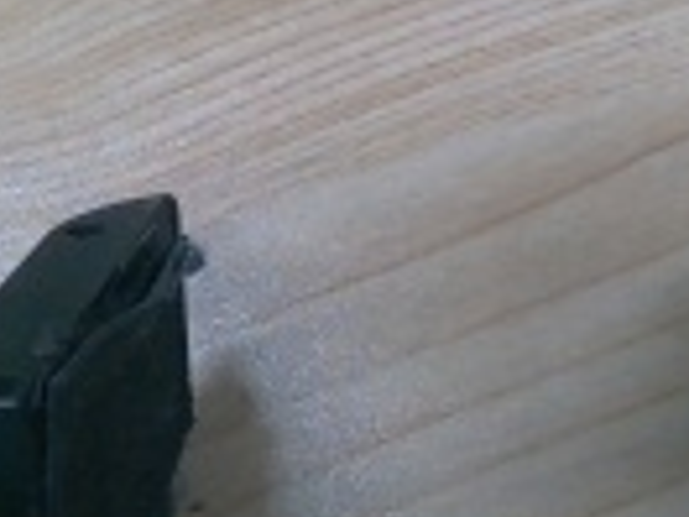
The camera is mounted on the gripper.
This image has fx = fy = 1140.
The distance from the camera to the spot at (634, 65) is 12.8 centimetres.
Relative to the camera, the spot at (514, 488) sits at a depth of 10.6 centimetres.
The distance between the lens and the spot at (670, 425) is 10.8 centimetres.
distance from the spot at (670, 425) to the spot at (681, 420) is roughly 0.1 centimetres
